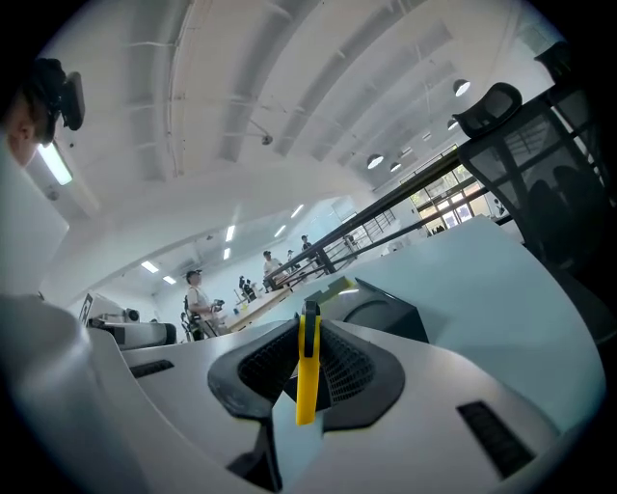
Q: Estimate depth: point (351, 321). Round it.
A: 0.21 metres
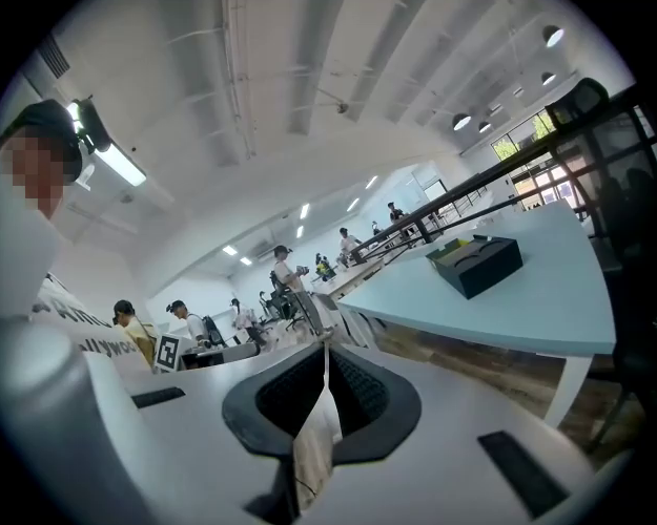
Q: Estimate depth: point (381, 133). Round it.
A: 3.31 metres
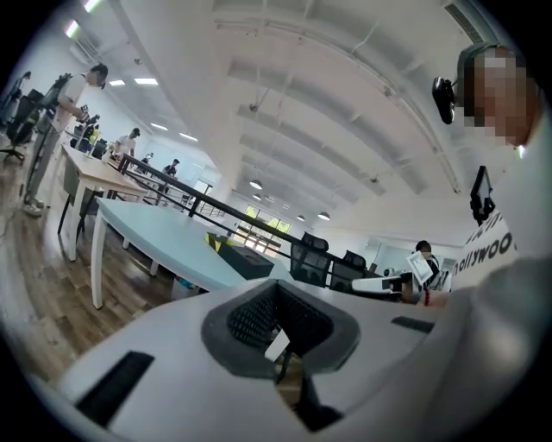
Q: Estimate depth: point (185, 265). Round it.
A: 0.42 metres
